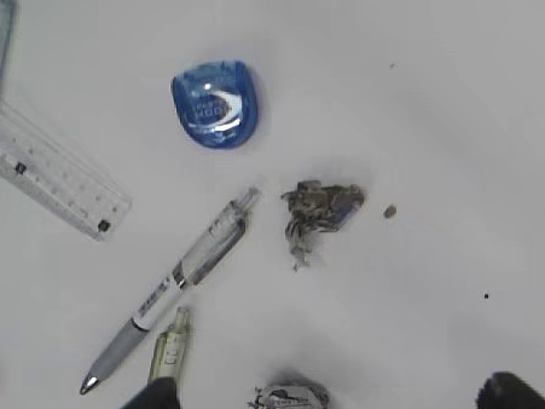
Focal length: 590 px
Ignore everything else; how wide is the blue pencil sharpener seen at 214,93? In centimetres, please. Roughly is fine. The true width of the blue pencil sharpener seen at 214,93 is 4 centimetres.
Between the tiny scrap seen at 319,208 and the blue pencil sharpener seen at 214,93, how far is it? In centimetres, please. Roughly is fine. As the crow flies, the blue pencil sharpener seen at 214,93 to the tiny scrap seen at 319,208 is 7 centimetres.
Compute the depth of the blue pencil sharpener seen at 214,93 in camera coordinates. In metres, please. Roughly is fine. Looking through the camera, the blue pencil sharpener seen at 214,93 is about 0.28 metres away.
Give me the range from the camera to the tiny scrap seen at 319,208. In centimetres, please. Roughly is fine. The distance between the lens and the tiny scrap seen at 319,208 is 28 centimetres.
